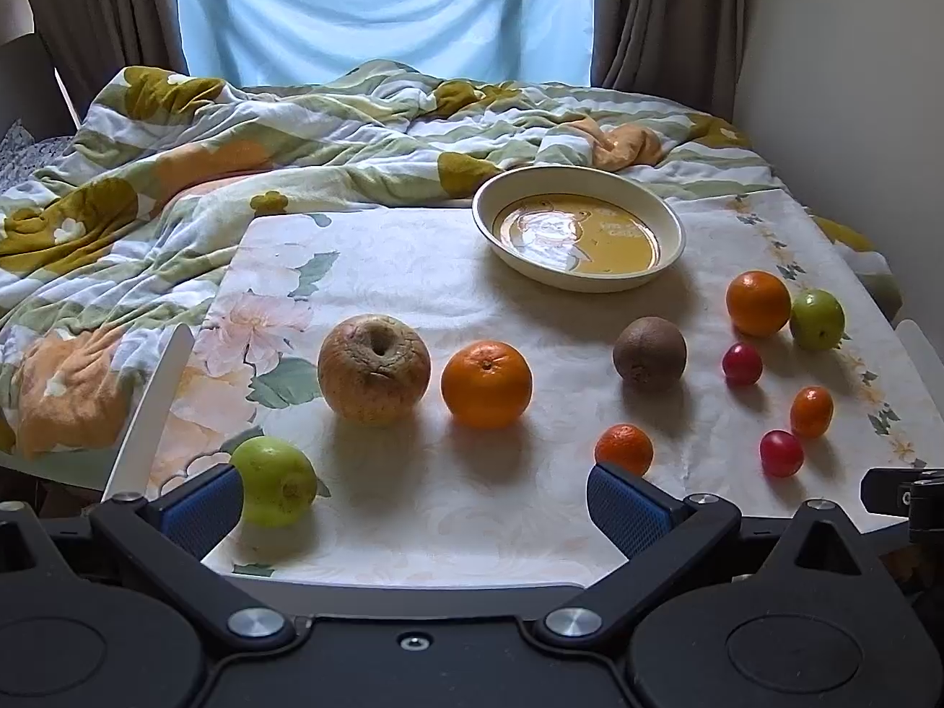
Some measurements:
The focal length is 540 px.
Query: Is the green apple seen at <276, 480> closer to the image's right edge than to its left edge?
Result: No
Query: Trimming one side off the image so that the green apple seen at <276, 480> stays in, which side goes, the left or right?
Result: Right
